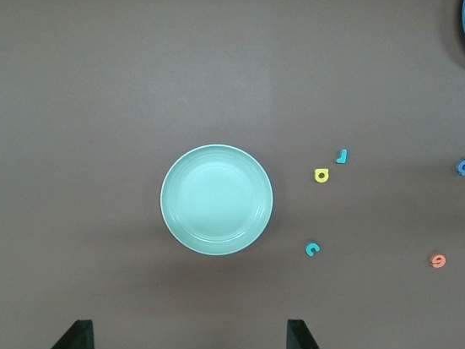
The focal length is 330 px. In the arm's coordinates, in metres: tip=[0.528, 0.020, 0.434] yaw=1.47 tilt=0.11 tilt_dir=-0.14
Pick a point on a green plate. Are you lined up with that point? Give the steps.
Green plate: pixel (215, 193)
Going straight down, the gripper lands at: (207, 190)
Gap right in the image ≈ 0.016 m
Gap up in the image ≈ -0.005 m
Image right, in the arm's axes = (cos(yaw), sin(yaw)) = (cos(1.47), sin(1.47)) = (0.101, 0.995)
Image up, in the arm's axes = (-sin(yaw), cos(yaw)) = (-0.995, 0.101)
Move = gap right * image right + gap up * image up = 0.016 * (0.101, 0.995) + (-0.005) * (-0.995, 0.101) = (0.007, 0.015) m
New position = tip + move = (0.528, 0.020) + (0.007, 0.015) = (0.535, 0.035) m
Length of the move = sqrt(0.007^2 + 0.015^2) = 0.017 m
Lined up (within 0.02 m)? 0.017 < 0.02, so yes
